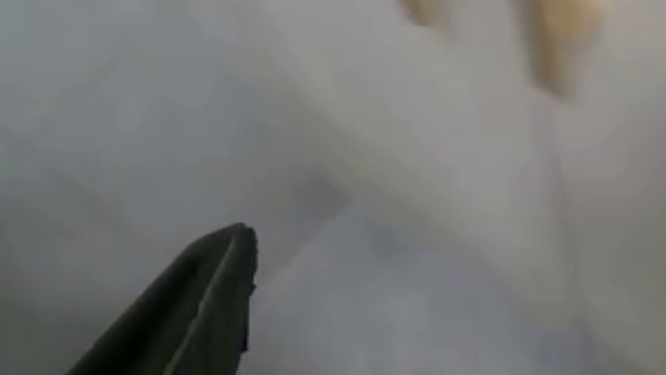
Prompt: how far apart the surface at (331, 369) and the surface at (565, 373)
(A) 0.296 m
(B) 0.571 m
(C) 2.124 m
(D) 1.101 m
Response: (A)

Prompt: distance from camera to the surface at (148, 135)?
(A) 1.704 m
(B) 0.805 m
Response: (B)

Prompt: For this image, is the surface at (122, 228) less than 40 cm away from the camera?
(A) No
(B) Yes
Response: (A)

